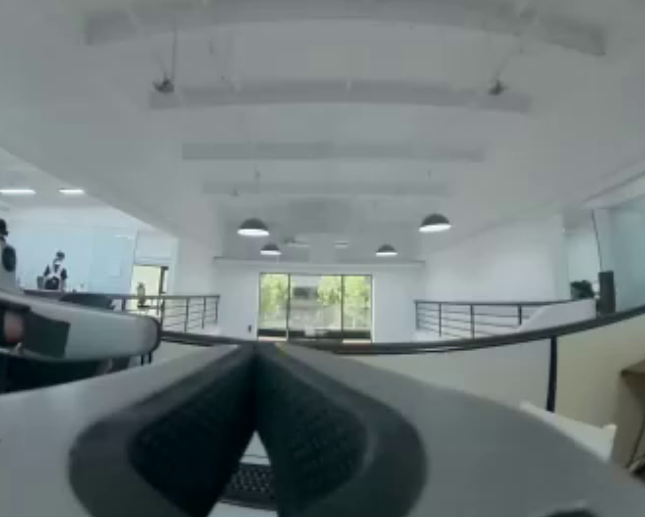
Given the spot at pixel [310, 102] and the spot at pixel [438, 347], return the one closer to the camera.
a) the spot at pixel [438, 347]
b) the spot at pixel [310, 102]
a)
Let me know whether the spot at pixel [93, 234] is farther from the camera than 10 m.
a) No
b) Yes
a)
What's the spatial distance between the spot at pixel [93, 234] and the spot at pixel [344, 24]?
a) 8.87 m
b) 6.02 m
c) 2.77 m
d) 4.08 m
b)
